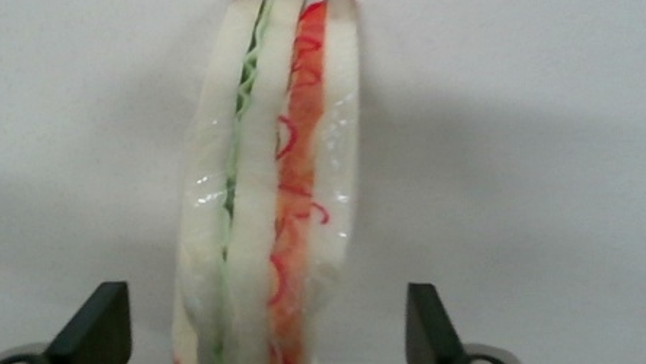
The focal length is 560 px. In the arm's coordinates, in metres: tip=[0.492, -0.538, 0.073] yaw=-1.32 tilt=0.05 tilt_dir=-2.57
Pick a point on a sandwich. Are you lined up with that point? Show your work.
Sandwich: at (267, 213)
Where the gripper would land: (272, 299)
Error right in the image ≈ -0.001 m
Error up in the image ≈ 0.030 m
Image right, in the arm's axes = (cos(yaw), sin(yaw)) = (cos(-1.32), sin(-1.32)) = (0.248, -0.969)
Image up, in the arm's axes = (-sin(yaw), cos(yaw)) = (0.969, 0.248)
Move = error right × image right + error up × image up = -0.001 × (0.248, -0.969) + 0.030 × (0.969, 0.248) = (0.029, 0.008) m
Goal = tip + move = (0.492, -0.538) + (0.029, 0.008) = (0.521, -0.530) m
Length of the move = √(0.029² + 0.008²) = 0.030 m
Lined up (within 0.02 m)? 0.030 ≥ 0.02, so no
